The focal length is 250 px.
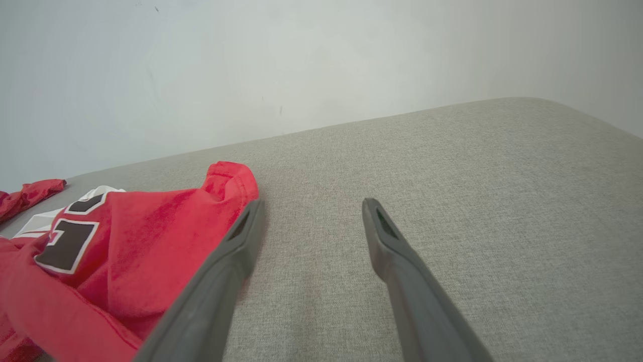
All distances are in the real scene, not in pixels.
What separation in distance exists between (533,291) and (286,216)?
19.0cm

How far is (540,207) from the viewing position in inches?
7.44

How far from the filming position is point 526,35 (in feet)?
1.50

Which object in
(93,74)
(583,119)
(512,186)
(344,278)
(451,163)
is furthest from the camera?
(93,74)

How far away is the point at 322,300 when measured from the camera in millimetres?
166

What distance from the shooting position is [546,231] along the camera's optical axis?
17.2 centimetres

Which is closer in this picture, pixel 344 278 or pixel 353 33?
pixel 344 278

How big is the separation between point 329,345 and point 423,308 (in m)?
0.10

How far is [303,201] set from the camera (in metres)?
0.25

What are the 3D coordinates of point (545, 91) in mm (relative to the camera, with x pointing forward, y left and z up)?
(510, -482, 233)

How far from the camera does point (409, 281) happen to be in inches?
2.89

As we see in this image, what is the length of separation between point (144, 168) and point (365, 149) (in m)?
0.38

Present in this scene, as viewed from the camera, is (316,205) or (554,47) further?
(554,47)

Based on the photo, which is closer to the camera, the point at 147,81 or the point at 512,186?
the point at 512,186

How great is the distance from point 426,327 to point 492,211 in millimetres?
174

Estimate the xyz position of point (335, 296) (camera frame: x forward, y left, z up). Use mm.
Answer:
(166, -9, -66)

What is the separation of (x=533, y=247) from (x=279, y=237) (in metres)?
0.19

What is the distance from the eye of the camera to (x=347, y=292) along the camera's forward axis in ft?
0.55

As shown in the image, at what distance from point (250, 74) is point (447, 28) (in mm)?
406

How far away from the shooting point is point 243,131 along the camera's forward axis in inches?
23.60

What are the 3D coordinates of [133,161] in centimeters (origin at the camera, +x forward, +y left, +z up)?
(65.9, 51.7, 10.6)

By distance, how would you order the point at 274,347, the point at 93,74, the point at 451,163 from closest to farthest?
the point at 274,347, the point at 451,163, the point at 93,74

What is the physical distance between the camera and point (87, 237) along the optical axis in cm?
18.3
